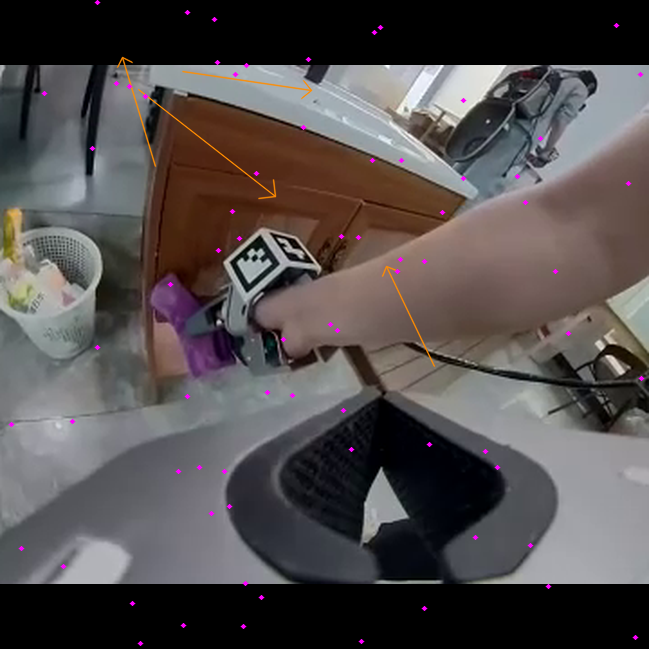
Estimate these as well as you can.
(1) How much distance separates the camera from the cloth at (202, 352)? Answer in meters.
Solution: ~0.37m
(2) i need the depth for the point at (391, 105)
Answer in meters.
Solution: ~2.65m
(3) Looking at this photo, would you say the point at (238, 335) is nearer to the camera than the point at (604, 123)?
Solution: yes
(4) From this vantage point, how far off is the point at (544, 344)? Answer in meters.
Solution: ~1.68m
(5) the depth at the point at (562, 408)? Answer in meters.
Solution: ~1.54m
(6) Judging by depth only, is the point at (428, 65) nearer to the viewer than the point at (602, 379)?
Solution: no
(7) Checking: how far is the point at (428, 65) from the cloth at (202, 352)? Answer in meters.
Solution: ~4.16m
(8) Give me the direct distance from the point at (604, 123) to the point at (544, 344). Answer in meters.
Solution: ~2.06m
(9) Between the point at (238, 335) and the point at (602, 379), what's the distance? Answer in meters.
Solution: ~2.30m
